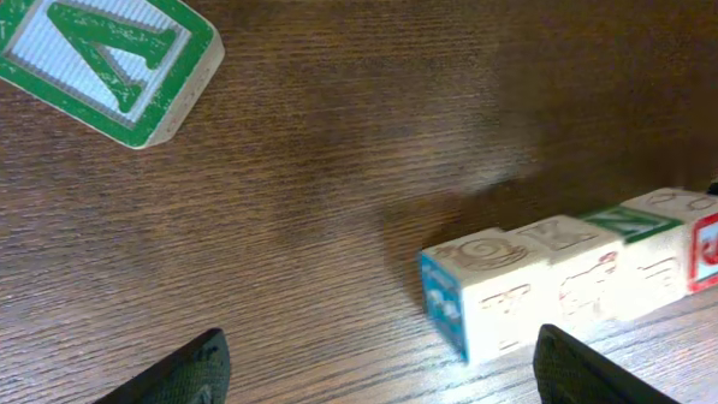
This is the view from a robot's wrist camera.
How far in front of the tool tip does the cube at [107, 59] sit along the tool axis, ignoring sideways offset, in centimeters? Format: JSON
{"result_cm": 0.8}
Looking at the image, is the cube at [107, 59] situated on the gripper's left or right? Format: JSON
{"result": "left"}
